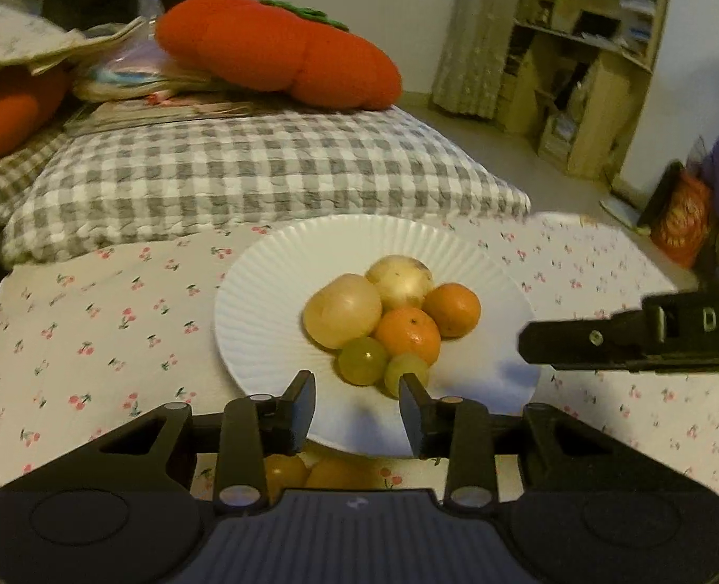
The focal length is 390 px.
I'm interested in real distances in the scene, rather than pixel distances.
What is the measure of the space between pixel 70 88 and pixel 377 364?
58.8 centimetres

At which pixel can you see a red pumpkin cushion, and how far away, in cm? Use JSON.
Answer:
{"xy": [274, 57], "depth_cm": 37.6}

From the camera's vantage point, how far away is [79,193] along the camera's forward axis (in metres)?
0.281

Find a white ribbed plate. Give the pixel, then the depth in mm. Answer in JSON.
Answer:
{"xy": [274, 295], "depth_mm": 260}

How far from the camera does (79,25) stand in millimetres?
588

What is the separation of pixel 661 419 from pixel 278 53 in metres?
0.524

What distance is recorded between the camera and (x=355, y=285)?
0.787 feet

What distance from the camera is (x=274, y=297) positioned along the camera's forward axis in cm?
26.0

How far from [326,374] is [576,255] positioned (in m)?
0.348

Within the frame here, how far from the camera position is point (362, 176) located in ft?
1.265

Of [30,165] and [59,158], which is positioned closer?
[59,158]

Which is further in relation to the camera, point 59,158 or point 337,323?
point 59,158

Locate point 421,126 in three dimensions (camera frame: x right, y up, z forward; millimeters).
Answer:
(82, 218, 484)

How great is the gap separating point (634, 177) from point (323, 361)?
2.016m

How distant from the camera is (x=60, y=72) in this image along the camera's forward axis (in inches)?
14.89

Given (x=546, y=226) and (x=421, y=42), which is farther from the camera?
(x=421, y=42)

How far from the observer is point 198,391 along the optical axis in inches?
8.89

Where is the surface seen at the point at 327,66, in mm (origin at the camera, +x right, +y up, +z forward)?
(-37, 264, 406)

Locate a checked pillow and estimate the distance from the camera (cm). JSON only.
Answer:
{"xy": [242, 179], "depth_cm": 34.4}

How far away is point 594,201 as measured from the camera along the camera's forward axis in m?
1.524
